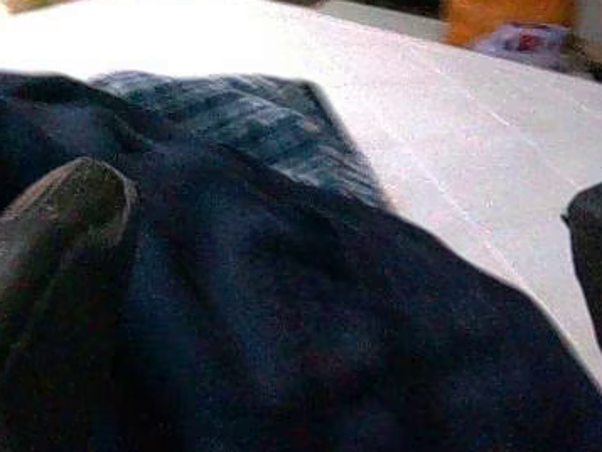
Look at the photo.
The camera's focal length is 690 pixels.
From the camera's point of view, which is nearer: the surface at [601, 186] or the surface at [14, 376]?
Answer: The surface at [14, 376].
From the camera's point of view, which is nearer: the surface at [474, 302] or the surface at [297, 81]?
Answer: The surface at [474, 302].
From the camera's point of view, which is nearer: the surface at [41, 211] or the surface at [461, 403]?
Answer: The surface at [41, 211].
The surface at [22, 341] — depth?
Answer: Around 6.5 cm.
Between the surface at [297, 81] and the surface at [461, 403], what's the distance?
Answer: Around 27.7 cm.
